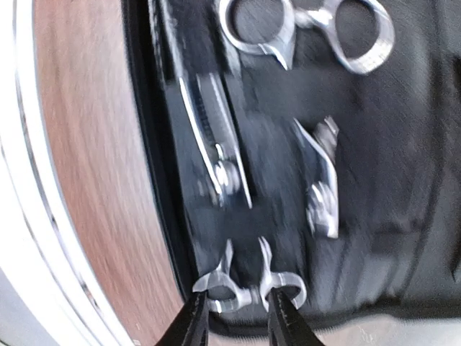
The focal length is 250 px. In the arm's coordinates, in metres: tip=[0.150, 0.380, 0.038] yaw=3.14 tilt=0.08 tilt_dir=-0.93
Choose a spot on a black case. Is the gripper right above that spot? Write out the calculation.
Black case: at (392, 264)
Going straight down, the gripper lands at: (239, 275)
Gap right in the image: about 0.082 m
Gap up in the image: about -0.003 m
Image right, in the arm's axes = (cos(yaw), sin(yaw)) = (cos(3.14), sin(3.14)) = (-1.000, 0.002)
Image up, in the arm's axes = (-sin(yaw), cos(yaw)) = (-0.002, -1.000)
Move = gap right * image right + gap up * image up = 0.082 * (-1.000, 0.002) + (-0.003) * (-0.002, -1.000) = (-0.082, 0.003) m
New position = tip + move = (0.150, 0.380) + (-0.082, 0.003) = (0.068, 0.383) m
Length of the move = sqrt((-0.082)^2 + 0.003^2) = 0.082 m
Lined up (within 0.02 m)? 0.082 >= 0.02, so no
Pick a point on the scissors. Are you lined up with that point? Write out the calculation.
Scissors: at (322, 18)
Going straight down, the gripper lands at: (239, 275)
Gap right in the image: about 0.031 m
Gap up in the image: about 0.108 m
Image right, in the arm's axes = (cos(yaw), sin(yaw)) = (cos(3.14), sin(3.14)) = (-1.000, 0.002)
Image up, in the arm's axes = (-sin(yaw), cos(yaw)) = (-0.002, -1.000)
Move = gap right * image right + gap up * image up = 0.031 * (-1.000, 0.002) + 0.108 * (-0.002, -1.000) = (-0.031, -0.108) m
New position = tip + move = (0.150, 0.380) + (-0.031, -0.108) = (0.119, 0.272) m
Length of the move = sqrt((-0.031)^2 + (-0.108)^2) = 0.112 m
Lined up (within 0.02 m)? 0.112 >= 0.02, so no
